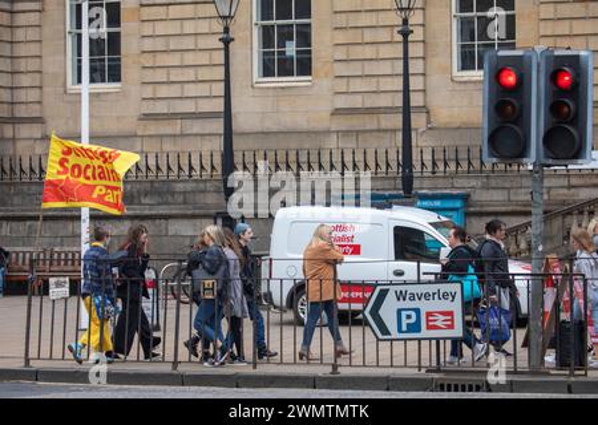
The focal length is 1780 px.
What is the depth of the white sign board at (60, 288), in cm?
2017.2
